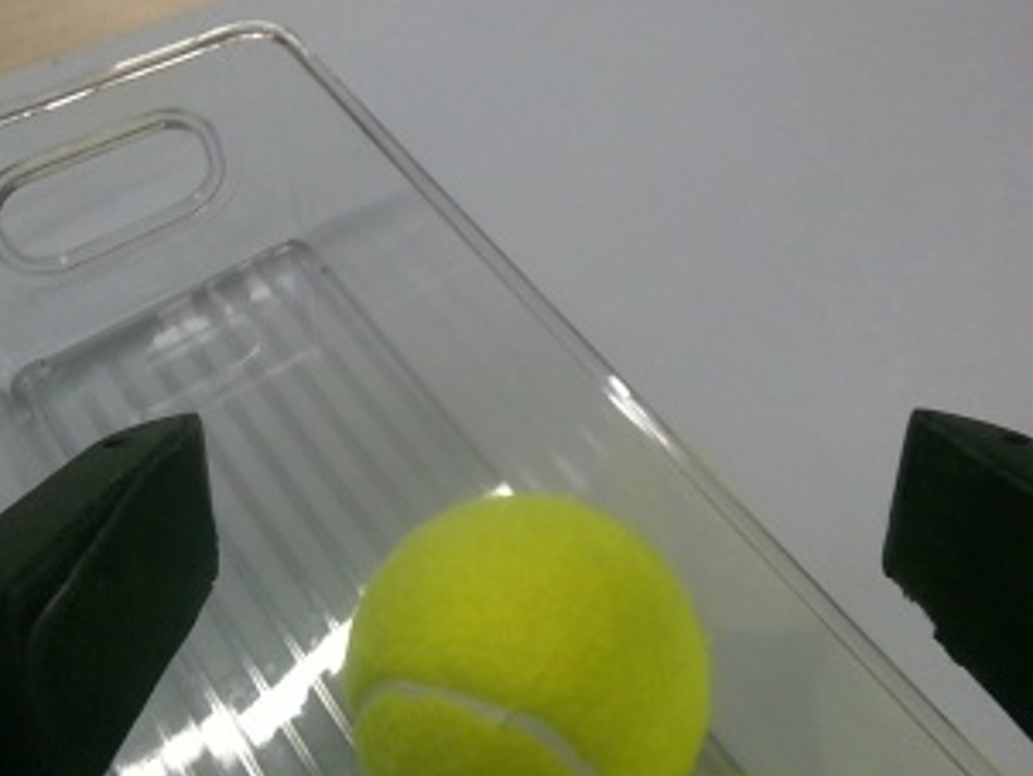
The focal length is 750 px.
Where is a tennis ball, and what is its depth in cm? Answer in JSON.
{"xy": [528, 654], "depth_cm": 11.5}
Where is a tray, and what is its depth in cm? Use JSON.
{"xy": [159, 244], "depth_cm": 22.4}
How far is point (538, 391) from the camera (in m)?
0.214
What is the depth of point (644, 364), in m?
0.222
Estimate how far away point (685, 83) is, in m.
0.282
